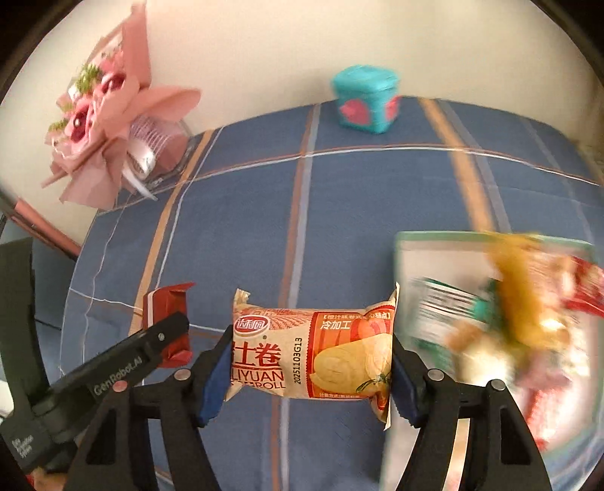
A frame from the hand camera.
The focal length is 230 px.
Question: Of the surface at (x=330, y=139) and the surface at (x=259, y=312), which sits deeper in the scene?
[A] the surface at (x=330, y=139) [B] the surface at (x=259, y=312)
Answer: [A] the surface at (x=330, y=139)

Question: The surface at (x=152, y=380) is how far from the camera?
[A] 21.0 cm [B] 12.5 cm [C] 59.3 cm [D] 35.3 cm
Answer: [A] 21.0 cm

Question: Next: the surface at (x=182, y=345) or the surface at (x=298, y=392), which is closer to the camera?
[A] the surface at (x=182, y=345) [B] the surface at (x=298, y=392)
Answer: [B] the surface at (x=298, y=392)

Question: Taking depth into account, what's the distance between the surface at (x=437, y=218) and the surface at (x=182, y=345)?
[A] 25.5 cm [B] 13.4 cm [C] 7.0 cm [D] 3.7 cm
Answer: [A] 25.5 cm

Question: Estimate the camera's range to the surface at (x=340, y=88).
[A] 12.6 cm [B] 23.7 cm
Answer: [B] 23.7 cm

Question: Quick sanity check: the surface at (x=437, y=218) more than 35 cm out from the camera?
[A] Yes [B] No
Answer: [B] No

Question: how far is it the surface at (x=259, y=312) to the surface at (x=330, y=139)
[A] 53.2 cm [B] 104.1 cm [C] 27.2 cm
Answer: [C] 27.2 cm

Question: Could you work out the distance between the surface at (x=340, y=88) and the surface at (x=152, y=380)?
[A] 22.5 cm [B] 43.6 cm [C] 84.5 cm
Answer: [B] 43.6 cm

